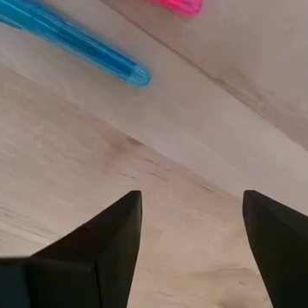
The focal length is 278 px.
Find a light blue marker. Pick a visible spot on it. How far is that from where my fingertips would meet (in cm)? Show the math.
Where the fingertips would meet: pixel (194, 205), depth ≈ 11.0 cm
Light blue marker: pixel (61, 31), depth ≈ 11.0 cm
Forward = object depth − fingertip depth = 11.0 − 11.0 = 0.0 cm
Right of the fingertips ≈ -5.3 cm
Down from the fingertips ≈ -6.9 cm
Distance = √(forward² + right² + down²) = √(0.0² + (-5.3)² + (-6.9)²) = 8.7 cm
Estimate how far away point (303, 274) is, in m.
0.067
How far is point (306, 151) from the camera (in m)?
0.157
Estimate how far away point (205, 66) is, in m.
0.128
